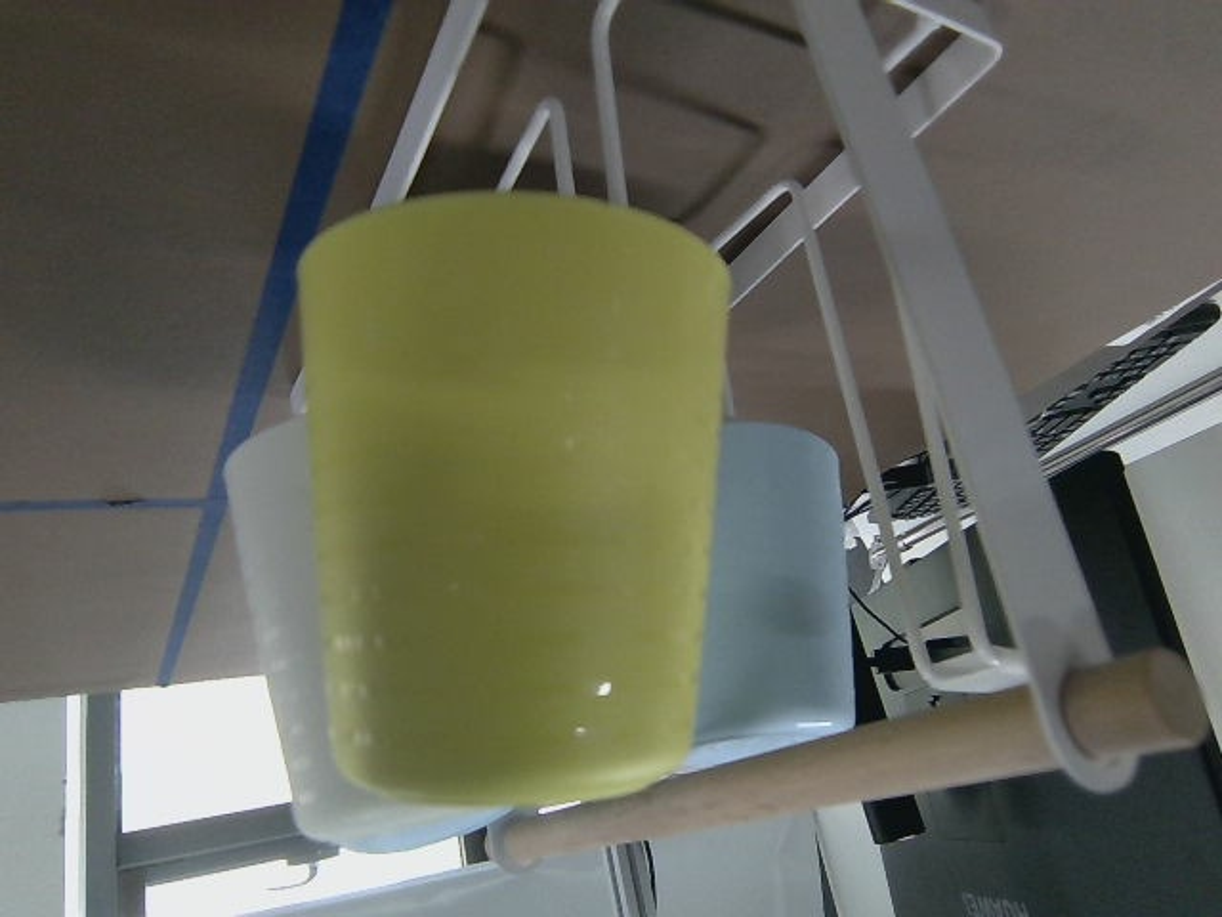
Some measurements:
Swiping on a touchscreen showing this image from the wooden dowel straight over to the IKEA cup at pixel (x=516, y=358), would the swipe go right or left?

left

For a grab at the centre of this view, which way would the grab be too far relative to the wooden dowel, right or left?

left

